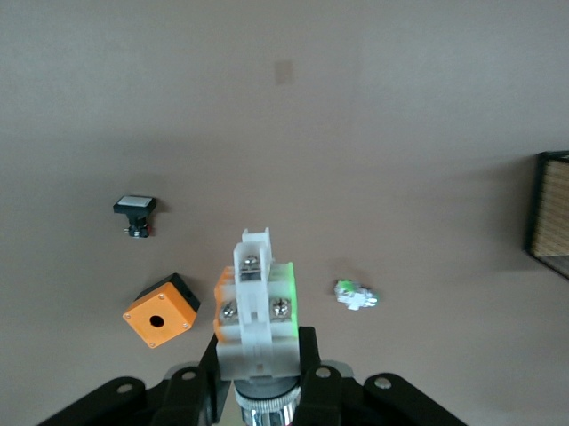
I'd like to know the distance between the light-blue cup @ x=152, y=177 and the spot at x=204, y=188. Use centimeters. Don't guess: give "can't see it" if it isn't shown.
can't see it
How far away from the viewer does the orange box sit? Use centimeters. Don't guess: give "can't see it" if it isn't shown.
50.3 centimeters.
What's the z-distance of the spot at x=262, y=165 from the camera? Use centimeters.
49.6 centimeters.
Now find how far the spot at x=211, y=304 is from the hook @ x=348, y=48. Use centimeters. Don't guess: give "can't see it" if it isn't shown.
can't see it
